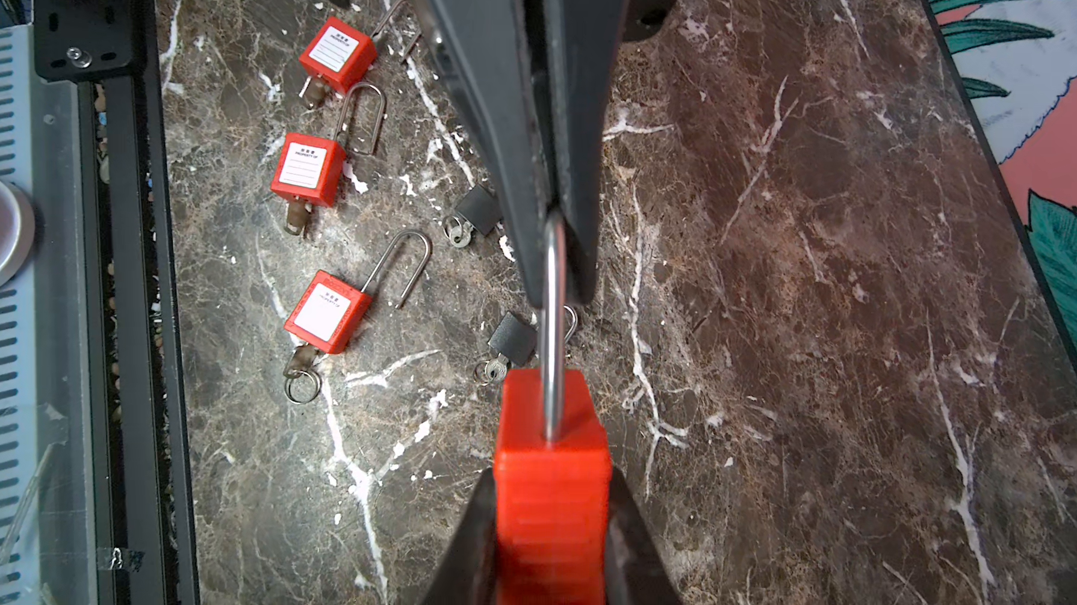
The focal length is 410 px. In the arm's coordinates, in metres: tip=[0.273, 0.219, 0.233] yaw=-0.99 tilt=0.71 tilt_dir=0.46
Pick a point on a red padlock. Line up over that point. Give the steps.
Red padlock: pixel (324, 321)
Where the gripper would land: (510, 398)
Gap right in the picture ≈ -0.134 m
Gap up in the picture ≈ 0.052 m
Picture right, in the arm's axes = (cos(yaw), sin(yaw)) = (cos(-0.99), sin(-0.99)) = (0.549, -0.836)
Picture up, in the arm's axes = (-sin(yaw), cos(yaw)) = (0.836, 0.549)
Move = gap right × picture right + gap up × picture up = -0.134 × (0.549, -0.836) + 0.052 × (0.836, 0.549) = (-0.030, 0.141) m
New position = tip + move = (0.273, 0.219) + (-0.030, 0.141) = (0.243, 0.360) m
Length of the move = √((-0.030)² + 0.141²) = 0.144 m
Lined up already (within 0.02 m)? 0.144 ≥ 0.02, so no
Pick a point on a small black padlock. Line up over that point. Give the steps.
Small black padlock: pixel (476, 210)
Where the gripper would land: (510, 398)
Gap right in the picture ≈ -0.030 m
Gap up in the picture ≈ 0.135 m
Picture right, in the arm's axes = (cos(yaw), sin(yaw)) = (cos(-0.99), sin(-0.99)) = (0.549, -0.836)
Picture up, in the arm's axes = (-sin(yaw), cos(yaw)) = (0.836, 0.549)
Move = gap right × picture right + gap up × picture up = -0.030 × (0.549, -0.836) + 0.135 × (0.836, 0.549) = (0.096, 0.099) m
New position = tip + move = (0.273, 0.219) + (0.096, 0.099) = (0.369, 0.318) m
Length of the move = √(0.096² + 0.099²) = 0.138 m
Lined up already (within 0.02 m)? 0.138 ≥ 0.02, so no
